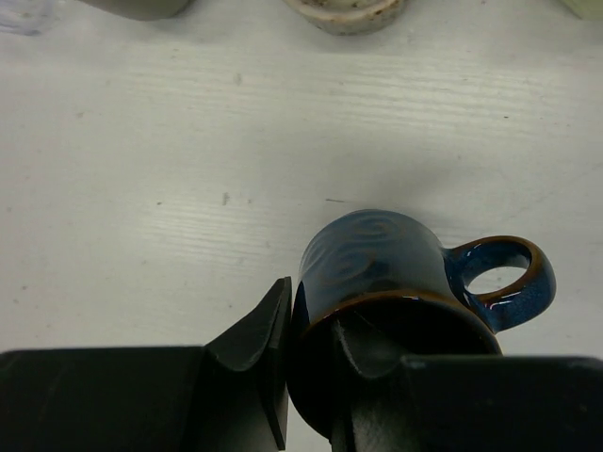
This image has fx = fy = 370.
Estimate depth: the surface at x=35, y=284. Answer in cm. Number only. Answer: 25.6
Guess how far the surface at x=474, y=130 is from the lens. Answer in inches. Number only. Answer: 7.0
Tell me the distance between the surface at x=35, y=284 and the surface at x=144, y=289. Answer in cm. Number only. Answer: 8.7
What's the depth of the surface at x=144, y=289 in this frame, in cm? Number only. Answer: 23.9
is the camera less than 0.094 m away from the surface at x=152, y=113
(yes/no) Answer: no
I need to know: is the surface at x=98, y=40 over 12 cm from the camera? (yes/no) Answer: yes
